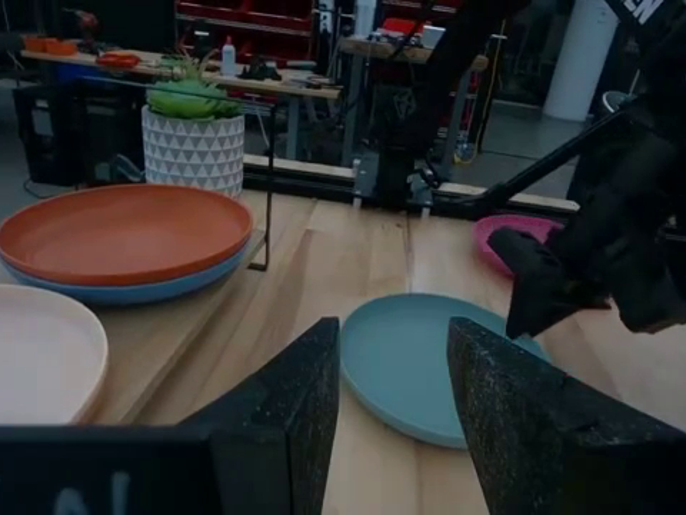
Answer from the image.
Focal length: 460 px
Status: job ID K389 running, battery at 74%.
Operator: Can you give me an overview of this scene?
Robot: A gripper is reaching over a wooden table with several colourful plates on it, and another dark robot arm is on the right. A potted plant and more plates sit on a wooden rack to the left. Behind them is a workshop area with benches and red shelving or storage.
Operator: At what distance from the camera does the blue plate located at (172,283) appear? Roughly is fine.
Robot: 36 cm
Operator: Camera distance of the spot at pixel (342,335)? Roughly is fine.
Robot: 40 cm
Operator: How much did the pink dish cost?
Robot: Can't tell from the photo.
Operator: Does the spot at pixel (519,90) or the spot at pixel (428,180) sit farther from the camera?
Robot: the spot at pixel (519,90)
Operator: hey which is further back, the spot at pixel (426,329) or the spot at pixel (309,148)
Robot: the spot at pixel (309,148)
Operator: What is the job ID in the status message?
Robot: The job ID is K389.
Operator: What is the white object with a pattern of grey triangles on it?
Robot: It is a plant pot with a green plant in it.
